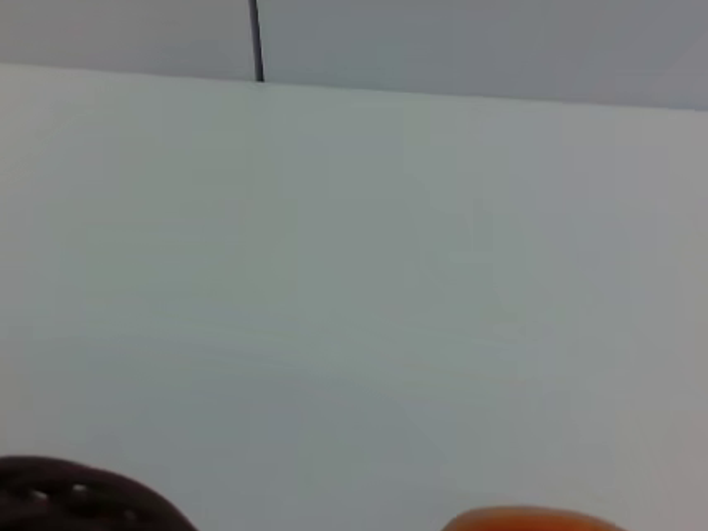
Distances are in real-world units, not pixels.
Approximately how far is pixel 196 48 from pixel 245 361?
21.2cm

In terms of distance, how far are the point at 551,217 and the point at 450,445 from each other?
0.471ft

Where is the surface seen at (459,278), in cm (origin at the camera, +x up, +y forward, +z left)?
(-0.6, 42.8, -4.5)

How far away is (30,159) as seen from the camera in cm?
49.0

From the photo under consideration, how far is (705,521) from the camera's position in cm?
33.6

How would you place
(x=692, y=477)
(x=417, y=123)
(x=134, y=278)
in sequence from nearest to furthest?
(x=692, y=477)
(x=134, y=278)
(x=417, y=123)

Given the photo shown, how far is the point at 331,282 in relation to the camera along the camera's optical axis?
0.43 m

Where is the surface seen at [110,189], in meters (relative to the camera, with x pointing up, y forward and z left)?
(0.036, 0.472, 0.116)

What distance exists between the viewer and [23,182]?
0.47 m

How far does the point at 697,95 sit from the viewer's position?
0.51 meters

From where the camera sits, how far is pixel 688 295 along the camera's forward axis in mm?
421

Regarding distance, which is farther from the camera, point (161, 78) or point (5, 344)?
point (161, 78)

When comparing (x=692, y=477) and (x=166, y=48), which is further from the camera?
(x=166, y=48)

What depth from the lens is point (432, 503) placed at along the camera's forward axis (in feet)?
1.12

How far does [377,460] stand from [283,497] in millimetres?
36

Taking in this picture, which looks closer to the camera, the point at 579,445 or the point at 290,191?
the point at 579,445

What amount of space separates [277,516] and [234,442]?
1.40 inches

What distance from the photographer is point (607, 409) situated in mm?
373

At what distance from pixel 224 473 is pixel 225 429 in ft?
0.07

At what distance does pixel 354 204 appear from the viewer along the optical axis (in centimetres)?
46.7

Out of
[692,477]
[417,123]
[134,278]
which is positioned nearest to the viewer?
[692,477]

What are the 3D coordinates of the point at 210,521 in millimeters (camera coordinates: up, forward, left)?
(-86, 332, 48)

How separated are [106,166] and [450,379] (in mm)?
210
